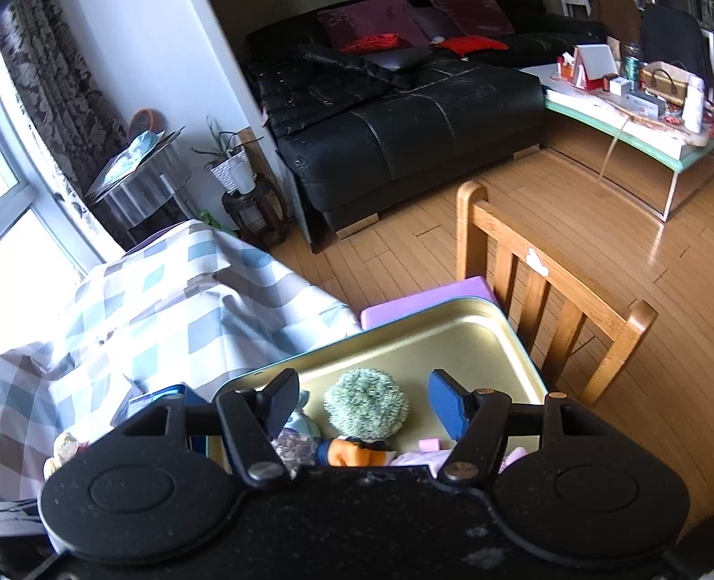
[request] What's the camera's distance to pixel <206, 530>?
[reply] 1.5 inches from the camera.
[request] Estimate the distance from the camera to pixel <458, 47>.
[reply] Close to 57.2 inches.
[request] depth of pixel <304, 10>
[reply] Maybe 64.7 inches.
[request] Hey, which is nearer the camera, pixel <235, 97> or pixel <269, 230>?
[reply] Pixel <235, 97> is the nearer one.
[request] Tell me: pixel <576, 488> or pixel <508, 208>, which is nearer the camera?
[reply] Pixel <576, 488> is closer.
[request] In the actual world, pixel <304, 10> is how far from pixel <235, 97>?
[reply] Around 55.7 inches, point to point.
